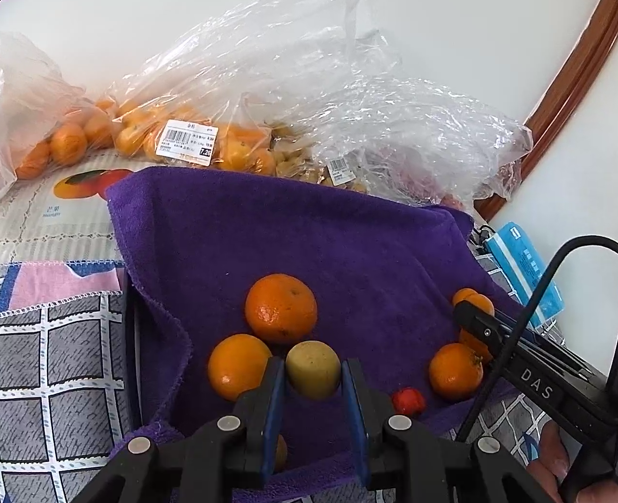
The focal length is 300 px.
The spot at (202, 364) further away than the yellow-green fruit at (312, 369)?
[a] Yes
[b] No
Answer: a
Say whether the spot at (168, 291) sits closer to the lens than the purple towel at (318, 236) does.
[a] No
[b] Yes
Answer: b
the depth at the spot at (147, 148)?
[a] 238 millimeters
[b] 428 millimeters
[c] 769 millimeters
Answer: a
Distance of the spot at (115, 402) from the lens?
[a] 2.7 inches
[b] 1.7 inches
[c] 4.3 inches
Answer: c
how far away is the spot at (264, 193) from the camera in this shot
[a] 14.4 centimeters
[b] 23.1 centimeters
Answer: b
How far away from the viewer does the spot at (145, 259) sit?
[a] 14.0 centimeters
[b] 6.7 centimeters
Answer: a
